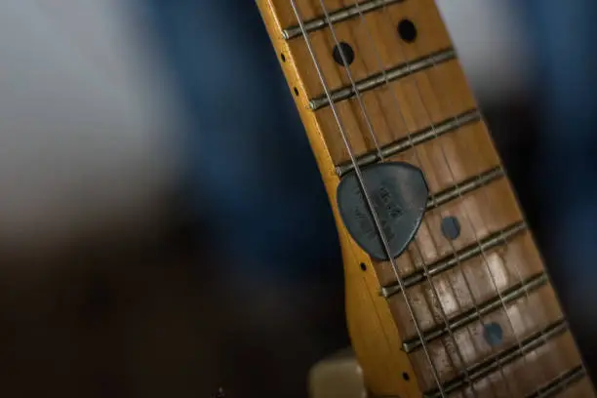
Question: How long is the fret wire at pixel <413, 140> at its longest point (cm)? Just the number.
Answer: 5.1

